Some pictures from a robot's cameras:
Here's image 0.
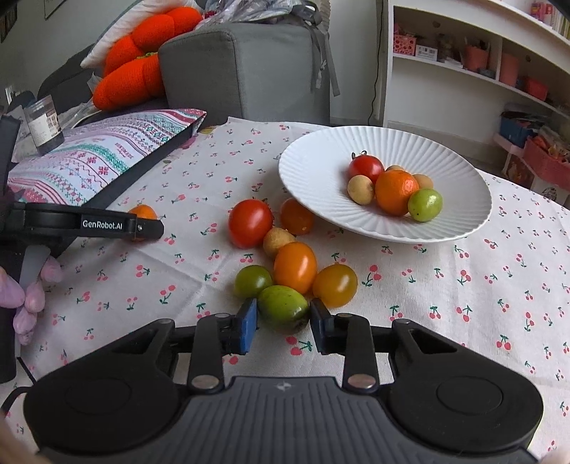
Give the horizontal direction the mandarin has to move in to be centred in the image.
left
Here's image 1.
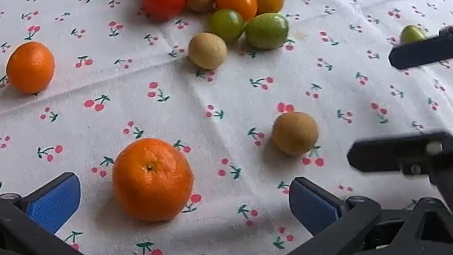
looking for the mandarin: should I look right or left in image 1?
left
